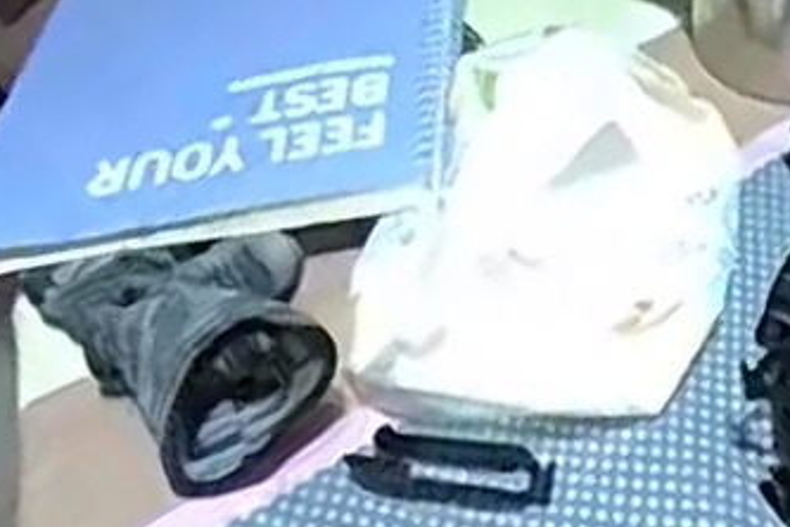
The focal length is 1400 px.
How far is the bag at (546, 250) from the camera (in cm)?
43.1
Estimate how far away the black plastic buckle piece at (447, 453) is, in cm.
38.8
